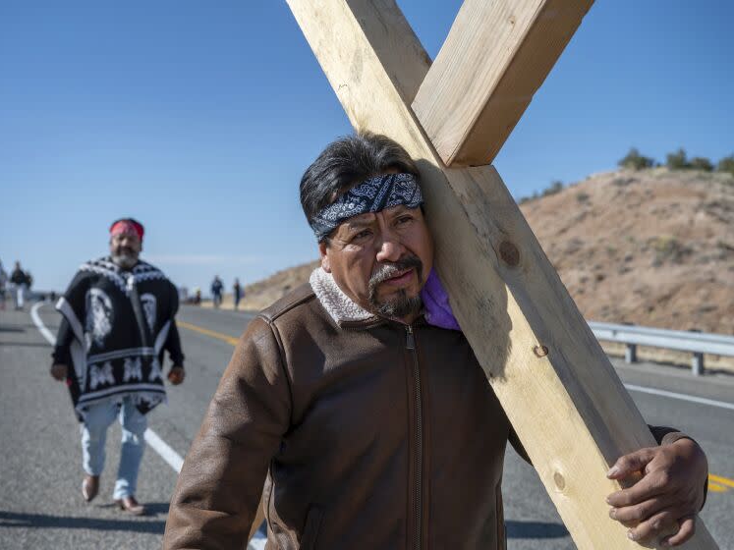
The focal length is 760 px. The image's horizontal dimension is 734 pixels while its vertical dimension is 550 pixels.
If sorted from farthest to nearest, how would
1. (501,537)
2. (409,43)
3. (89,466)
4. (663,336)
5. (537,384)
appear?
(663,336)
(89,466)
(501,537)
(409,43)
(537,384)

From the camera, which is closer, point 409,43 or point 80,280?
point 409,43

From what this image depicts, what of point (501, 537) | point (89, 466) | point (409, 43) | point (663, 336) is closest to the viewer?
point (409, 43)

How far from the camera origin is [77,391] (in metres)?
5.70

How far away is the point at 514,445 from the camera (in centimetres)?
211

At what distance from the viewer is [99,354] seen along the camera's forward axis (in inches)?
221

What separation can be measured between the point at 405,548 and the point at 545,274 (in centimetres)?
74

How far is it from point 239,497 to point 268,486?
1.06 ft

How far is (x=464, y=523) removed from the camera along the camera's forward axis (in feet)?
6.07

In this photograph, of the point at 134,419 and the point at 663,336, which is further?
the point at 663,336

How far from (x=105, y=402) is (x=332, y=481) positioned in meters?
4.18

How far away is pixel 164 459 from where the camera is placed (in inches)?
260

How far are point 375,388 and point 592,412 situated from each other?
0.56 m

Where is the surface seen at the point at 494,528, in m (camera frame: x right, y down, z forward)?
(0.33, 0.65, 1.96)

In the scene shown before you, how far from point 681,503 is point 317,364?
816mm

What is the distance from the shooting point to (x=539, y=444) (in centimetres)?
143

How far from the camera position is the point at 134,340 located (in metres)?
5.71

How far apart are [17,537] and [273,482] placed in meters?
3.59

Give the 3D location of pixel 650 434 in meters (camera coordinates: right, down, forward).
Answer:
(0.53, 0.30, 1.43)

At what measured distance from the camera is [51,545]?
182 inches

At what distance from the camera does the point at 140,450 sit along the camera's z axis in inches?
216

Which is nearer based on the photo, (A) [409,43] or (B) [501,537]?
(A) [409,43]

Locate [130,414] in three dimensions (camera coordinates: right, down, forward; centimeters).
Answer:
(-174, 103, 560)
